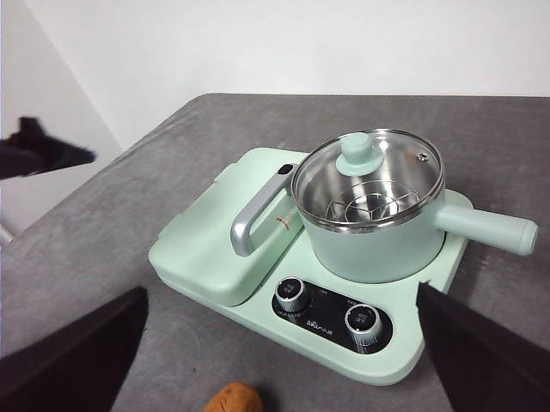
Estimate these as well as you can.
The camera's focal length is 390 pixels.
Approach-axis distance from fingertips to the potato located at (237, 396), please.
17.7 centimetres

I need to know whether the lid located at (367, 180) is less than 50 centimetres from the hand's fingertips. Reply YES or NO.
YES

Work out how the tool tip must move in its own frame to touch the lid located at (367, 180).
right 8.9 centimetres / down 5.0 centimetres / forward 28.1 centimetres

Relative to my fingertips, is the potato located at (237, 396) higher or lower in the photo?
lower

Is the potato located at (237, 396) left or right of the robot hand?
left

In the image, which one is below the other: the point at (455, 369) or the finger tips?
the point at (455, 369)

